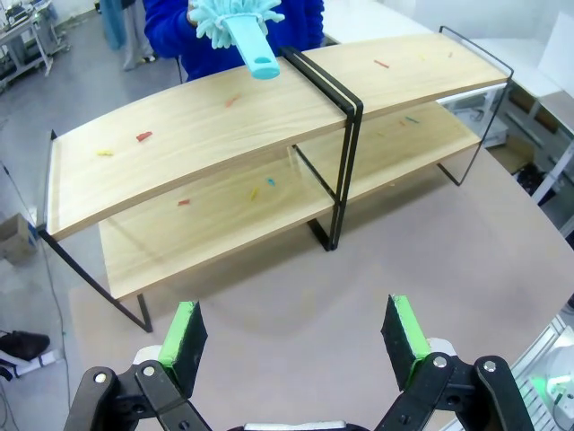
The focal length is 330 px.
Compute the depth of the shelves at x=197, y=127 in camera coordinates.
(a) 248 millimeters (b) 618 millimeters (c) 391 millimeters
Answer: (c)
Which is further off, the spot at x=151, y=217 or the spot at x=402, y=205?
(a) the spot at x=402, y=205 (b) the spot at x=151, y=217
Answer: (a)
Find how much deeper the spot at x=55, y=79 is than the spot at x=173, y=297 in this image.
(a) 2224 millimeters (b) 4479 millimeters (c) 1105 millimeters
Answer: (a)
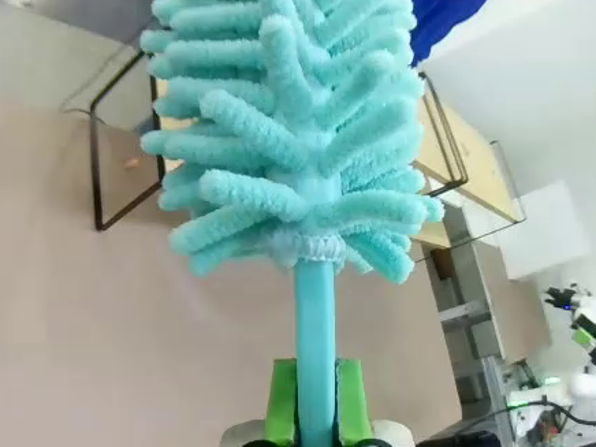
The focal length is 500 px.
Compute the depth of the spot at x=249, y=52 in camera coordinates.
(a) 79 millimeters (b) 117 millimeters
Answer: (b)
Which is further off, the spot at x=69, y=388 or the fluffy duster at x=283, y=107?
(a) the spot at x=69, y=388 (b) the fluffy duster at x=283, y=107
Answer: (a)
